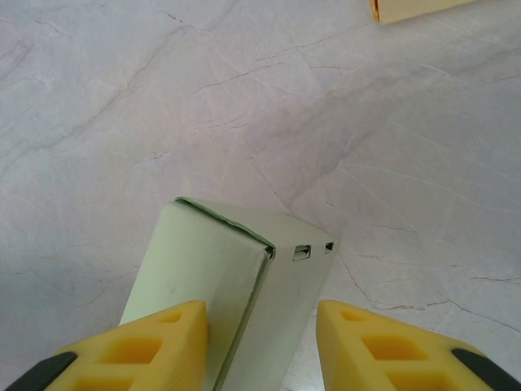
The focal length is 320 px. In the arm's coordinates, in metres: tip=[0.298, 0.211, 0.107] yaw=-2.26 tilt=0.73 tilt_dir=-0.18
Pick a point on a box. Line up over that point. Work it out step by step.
Box: pixel (257, 265)
Where the gripper would land: (261, 317)
Gap right in the picture: about 0.001 m
Gap up in the picture: about 0.015 m
Picture right, in the arm's axes = (cos(yaw), sin(yaw)) = (cos(-2.26), sin(-2.26)) = (-0.636, -0.772)
Picture up, in the arm's axes = (-sin(yaw), cos(yaw)) = (0.772, -0.636)
Move = gap right * picture right + gap up * picture up = 0.001 * (-0.636, -0.772) + 0.015 * (0.772, -0.636) = (0.011, -0.010) m
Goal = tip + move = (0.298, 0.211) + (0.011, -0.010) = (0.309, 0.201) m
Length of the move = sqrt(0.011^2 + (-0.010)^2) = 0.015 m
Lined up already (within 0.02 m)? 0.015 < 0.02, so yes
